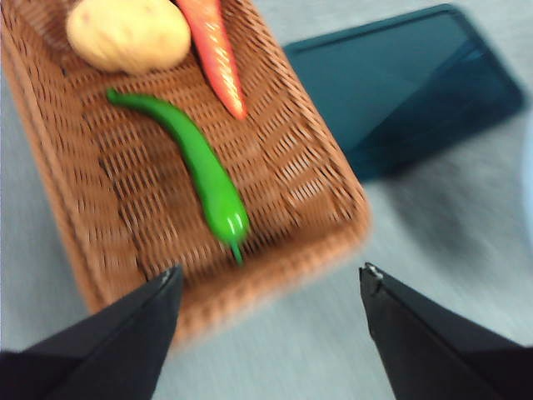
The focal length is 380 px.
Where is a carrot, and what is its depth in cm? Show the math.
Position in the image: (216, 49)
Edge pixels: (201, 63), (232, 50)
Span in pixels = √((232 − 201)² + (63 − 50)²) = 34 px
Actual span ≈ 2.8 cm
Distance from the camera = focal length × actual span ÷ span in pixels = 380 × 2.8 ÷ 34 = 31.3 cm
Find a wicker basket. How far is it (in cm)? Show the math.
Position in the image: (325, 195)
Edge pixels: (46, 187), (308, 96)
Span in pixels = √((308 − 46)² + (187 − 96)²) = 277 px
Actual span ≈ 19.8 cm
Distance from the camera = focal length × actual span ÷ span in pixels = 380 × 19.8 ÷ 277 = 27.2 cm
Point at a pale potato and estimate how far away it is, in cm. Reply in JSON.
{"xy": [130, 34], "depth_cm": 28.8}
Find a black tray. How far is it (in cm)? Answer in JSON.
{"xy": [399, 82], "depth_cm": 41.0}
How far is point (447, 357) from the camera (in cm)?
8.0
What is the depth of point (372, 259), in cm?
33.2
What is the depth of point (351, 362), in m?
0.298
